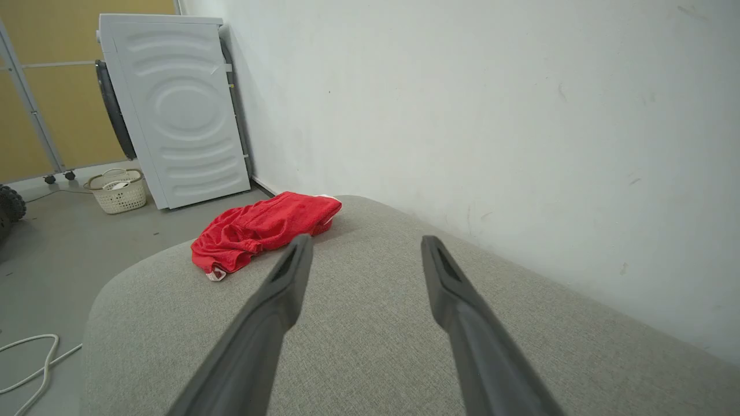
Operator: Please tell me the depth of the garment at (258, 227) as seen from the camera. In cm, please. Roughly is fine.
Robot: roughly 42 centimetres
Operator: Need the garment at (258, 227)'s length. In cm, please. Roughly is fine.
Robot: roughly 22 centimetres
